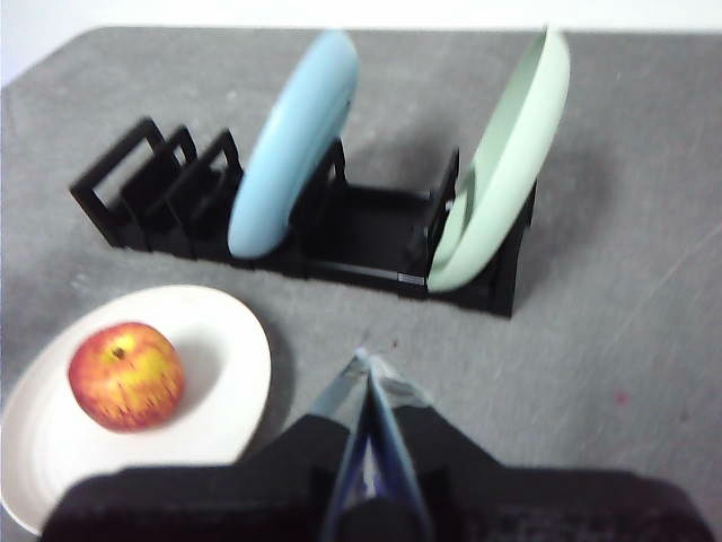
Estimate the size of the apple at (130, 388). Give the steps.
Actual span ~ 7.7 cm
Edge pixels: (109, 325), (144, 429)
Span in pixels = sqrt((144 - 109)**2 + (429 - 325)**2) = 110 px
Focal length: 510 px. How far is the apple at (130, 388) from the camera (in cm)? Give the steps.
Distance from the camera = focal length * actual span / span in pixels = 510 * 7.7 / 110 = 35.7 cm
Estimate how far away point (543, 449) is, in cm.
33.0
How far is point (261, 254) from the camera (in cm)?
41.8
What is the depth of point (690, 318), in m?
0.38
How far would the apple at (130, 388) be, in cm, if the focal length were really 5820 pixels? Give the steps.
Distance from the camera = focal length * actual span / span in pixels = 5820 * 7.7 / 110 = 407.4 cm
